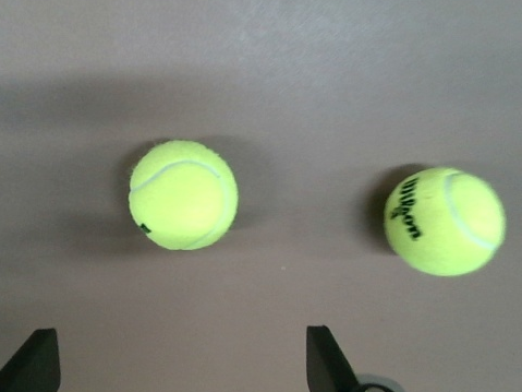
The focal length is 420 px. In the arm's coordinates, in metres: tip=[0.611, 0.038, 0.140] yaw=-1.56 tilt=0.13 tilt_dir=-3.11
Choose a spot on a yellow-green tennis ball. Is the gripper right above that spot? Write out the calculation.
Yellow-green tennis ball: at (444, 213)
Spot straight below the gripper: (190, 248)
Offset right in the image ≈ 0.148 m
Offset up in the image ≈ 0.018 m
Image right, in the arm's axes = (cos(yaw), sin(yaw)) = (cos(-1.56), sin(-1.56)) = (0.011, -1.000)
Image up, in the arm's axes = (-sin(yaw), cos(yaw)) = (1.000, 0.011)
Move = offset right × image right + offset up × image up = 0.148 × (0.011, -1.000) + 0.018 × (1.000, 0.011) = (0.020, -0.148) m
Goal = tip + move = (0.611, 0.038) + (0.020, -0.148) = (0.631, -0.110) m
Length of the move = √(0.020² + (-0.148)²) = 0.149 m
Lined up (within 0.02 m)? 0.149 ≥ 0.02, so no
